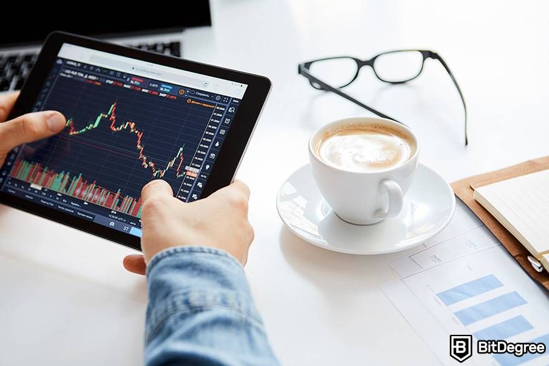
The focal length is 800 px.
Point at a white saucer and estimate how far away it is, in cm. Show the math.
Pixel: (366, 237)
Endpoints: (280, 216), (452, 215)
Span in pixels = sqrt((452 - 280)^2 + (216 - 215)^2) = 172 px
True span: about 13.8 cm
Distance = focal length * true span / span in pixels = 800 * 13.8 / 172 = 64.2 cm
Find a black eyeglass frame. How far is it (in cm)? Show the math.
Pixel: (371, 64)
Endpoints: (297, 73), (458, 85)
Span in pixels = sqrt((458 - 297)^2 + (85 - 73)^2) = 161 px
True span: about 16.8 cm
Distance = focal length * true span / span in pixels = 800 * 16.8 / 161 = 83.5 cm
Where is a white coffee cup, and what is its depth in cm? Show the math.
Pixel: (364, 184)
Endpoints: (309, 154), (403, 196)
Span in pixels = sqrt((403 - 309)^2 + (196 - 154)^2) = 103 px
True span: about 7.9 cm
Distance = focal length * true span / span in pixels = 800 * 7.9 / 103 = 61.4 cm
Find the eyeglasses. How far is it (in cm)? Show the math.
Pixel: (381, 68)
Endpoints: (297, 71), (455, 78)
Span in pixels = sqrt((455 - 297)^2 + (78 - 71)^2) = 158 px
True span: about 17.2 cm
Distance = focal length * true span / span in pixels = 800 * 17.2 / 158 = 87.1 cm
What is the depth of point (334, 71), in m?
0.873
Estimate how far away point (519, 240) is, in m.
0.609
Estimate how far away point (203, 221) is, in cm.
56.5
